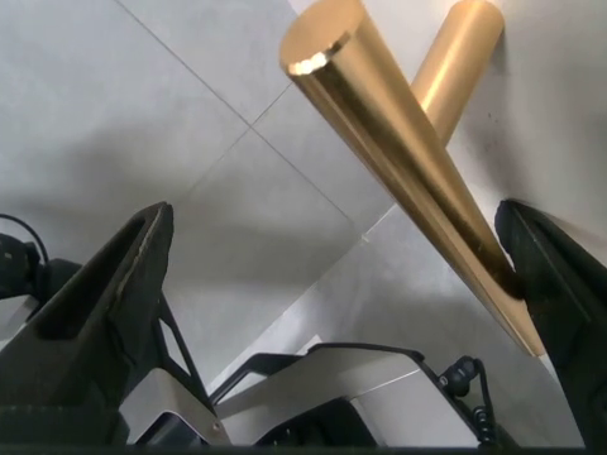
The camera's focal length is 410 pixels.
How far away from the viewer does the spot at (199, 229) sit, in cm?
74.4cm

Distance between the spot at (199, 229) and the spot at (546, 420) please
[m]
0.636m

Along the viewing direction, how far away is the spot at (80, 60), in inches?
20.7in

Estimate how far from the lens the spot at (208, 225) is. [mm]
745mm

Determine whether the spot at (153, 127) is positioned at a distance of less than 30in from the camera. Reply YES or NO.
YES

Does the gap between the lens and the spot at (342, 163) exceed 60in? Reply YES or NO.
NO

